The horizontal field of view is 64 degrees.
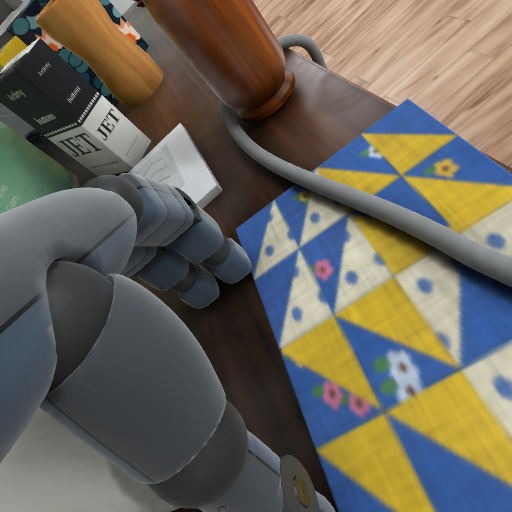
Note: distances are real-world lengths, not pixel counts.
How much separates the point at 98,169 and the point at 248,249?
0.21 m

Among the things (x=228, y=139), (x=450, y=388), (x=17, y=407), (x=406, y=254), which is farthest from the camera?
(x=228, y=139)

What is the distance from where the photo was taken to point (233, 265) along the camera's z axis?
17.4cm

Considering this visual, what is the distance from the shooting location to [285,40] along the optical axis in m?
0.27

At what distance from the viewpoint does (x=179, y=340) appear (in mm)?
77

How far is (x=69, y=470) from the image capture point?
118 mm

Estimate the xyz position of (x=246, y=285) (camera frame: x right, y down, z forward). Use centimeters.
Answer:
(-0.4, 1.3, 18.3)

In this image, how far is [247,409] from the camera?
15.0 centimetres

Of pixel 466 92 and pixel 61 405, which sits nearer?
pixel 61 405

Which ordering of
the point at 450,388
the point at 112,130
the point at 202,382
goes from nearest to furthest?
1. the point at 202,382
2. the point at 450,388
3. the point at 112,130

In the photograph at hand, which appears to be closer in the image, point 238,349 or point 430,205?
point 430,205

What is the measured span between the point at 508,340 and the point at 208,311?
12.0 cm

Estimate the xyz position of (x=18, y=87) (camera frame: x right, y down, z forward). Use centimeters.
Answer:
(-15.9, -11.2, 27.1)

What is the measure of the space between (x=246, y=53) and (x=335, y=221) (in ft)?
0.35

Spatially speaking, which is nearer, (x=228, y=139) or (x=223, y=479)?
(x=223, y=479)

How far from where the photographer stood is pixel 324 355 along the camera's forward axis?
140 mm

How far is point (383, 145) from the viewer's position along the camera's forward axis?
17.5 cm

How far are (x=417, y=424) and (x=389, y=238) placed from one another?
6.5cm

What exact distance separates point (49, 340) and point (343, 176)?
0.15 m

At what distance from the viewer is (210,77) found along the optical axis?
0.22 m

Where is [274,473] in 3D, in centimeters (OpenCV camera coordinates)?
(0.4, 5.0, 9.3)

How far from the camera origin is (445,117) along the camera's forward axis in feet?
4.58

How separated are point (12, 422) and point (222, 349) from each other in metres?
0.12
